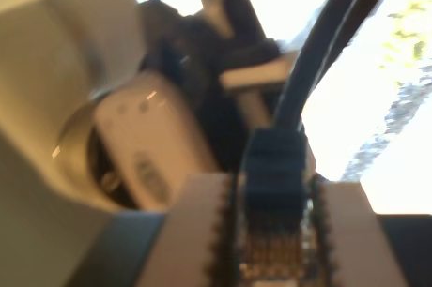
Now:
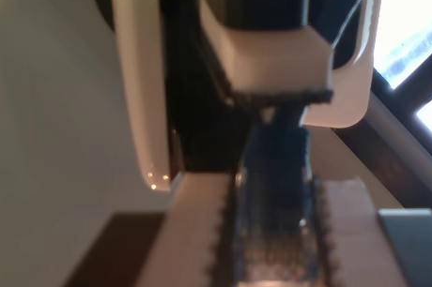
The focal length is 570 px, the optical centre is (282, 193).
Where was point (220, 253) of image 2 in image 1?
on the gripper
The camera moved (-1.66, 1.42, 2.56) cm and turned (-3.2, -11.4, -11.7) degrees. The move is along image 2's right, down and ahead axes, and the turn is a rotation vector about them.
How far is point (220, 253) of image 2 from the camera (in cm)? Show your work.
Match in image 1: it moves with the camera, so can't triangulate
Depth by eye ≈ 9.3 cm
